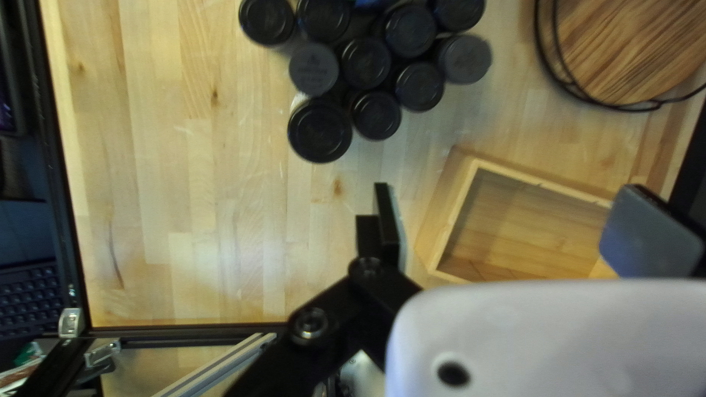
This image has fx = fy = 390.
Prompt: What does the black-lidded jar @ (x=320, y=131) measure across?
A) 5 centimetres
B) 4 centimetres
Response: A) 5 centimetres

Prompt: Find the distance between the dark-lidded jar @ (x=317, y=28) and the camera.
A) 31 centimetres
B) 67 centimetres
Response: A) 31 centimetres

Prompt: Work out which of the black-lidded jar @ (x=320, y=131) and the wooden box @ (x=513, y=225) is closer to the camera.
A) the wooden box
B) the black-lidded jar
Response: B) the black-lidded jar

